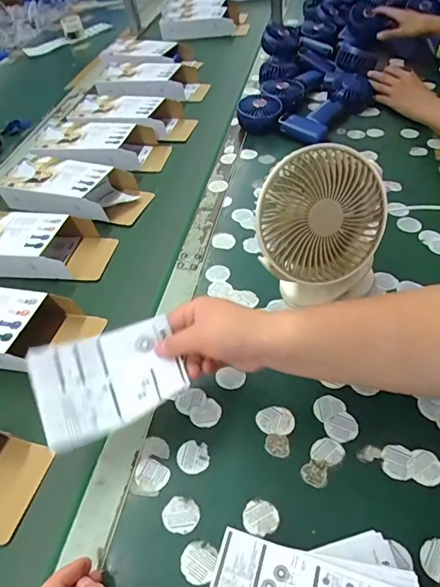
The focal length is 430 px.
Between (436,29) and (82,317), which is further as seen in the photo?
(436,29)

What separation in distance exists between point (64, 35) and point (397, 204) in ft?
3.482

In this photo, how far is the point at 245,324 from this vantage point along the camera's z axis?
1.296 ft

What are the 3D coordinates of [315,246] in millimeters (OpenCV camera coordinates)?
(104, -51, 465)

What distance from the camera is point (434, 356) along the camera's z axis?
14.90 inches

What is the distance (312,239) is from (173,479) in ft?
0.930

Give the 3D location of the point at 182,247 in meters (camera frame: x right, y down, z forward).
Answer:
(-0.056, -0.068, 0.632)

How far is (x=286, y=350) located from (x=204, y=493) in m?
0.158

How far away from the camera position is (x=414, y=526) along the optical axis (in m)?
0.377

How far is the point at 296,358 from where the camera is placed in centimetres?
39.7

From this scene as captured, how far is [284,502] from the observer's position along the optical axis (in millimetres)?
396

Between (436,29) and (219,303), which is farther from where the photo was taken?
(436,29)

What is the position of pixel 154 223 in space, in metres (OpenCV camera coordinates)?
(-0.103, -0.111, 0.670)

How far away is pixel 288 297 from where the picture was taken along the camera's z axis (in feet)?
1.757

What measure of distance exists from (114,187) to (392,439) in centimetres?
57.4

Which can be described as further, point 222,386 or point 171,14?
point 171,14

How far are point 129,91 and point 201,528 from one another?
33.04 inches

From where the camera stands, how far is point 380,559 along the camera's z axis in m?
0.363

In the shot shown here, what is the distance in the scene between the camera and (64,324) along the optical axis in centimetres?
55.2

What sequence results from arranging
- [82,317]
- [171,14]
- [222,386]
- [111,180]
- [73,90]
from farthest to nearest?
[171,14] > [73,90] > [111,180] > [82,317] > [222,386]

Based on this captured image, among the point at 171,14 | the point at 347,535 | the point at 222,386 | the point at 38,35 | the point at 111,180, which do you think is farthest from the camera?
the point at 38,35

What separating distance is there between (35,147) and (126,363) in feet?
1.753

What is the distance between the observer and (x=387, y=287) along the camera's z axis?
1.824ft
